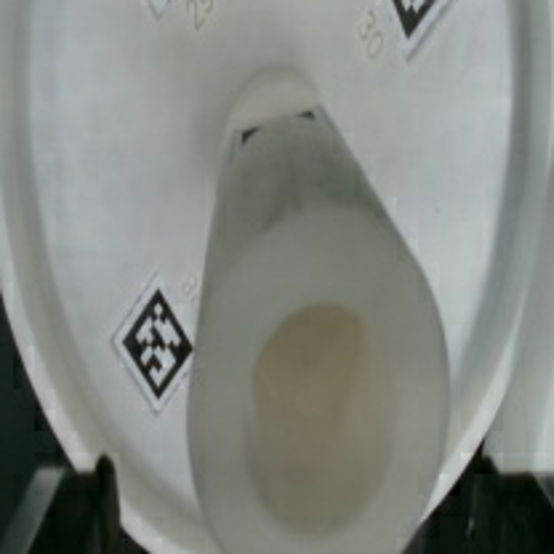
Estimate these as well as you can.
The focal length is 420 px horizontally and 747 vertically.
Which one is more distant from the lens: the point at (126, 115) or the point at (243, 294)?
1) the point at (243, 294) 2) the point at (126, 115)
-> 2) the point at (126, 115)
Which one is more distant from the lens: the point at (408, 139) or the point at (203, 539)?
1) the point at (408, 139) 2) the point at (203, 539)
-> 2) the point at (203, 539)
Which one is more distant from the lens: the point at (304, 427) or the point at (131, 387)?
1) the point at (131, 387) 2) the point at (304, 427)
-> 1) the point at (131, 387)
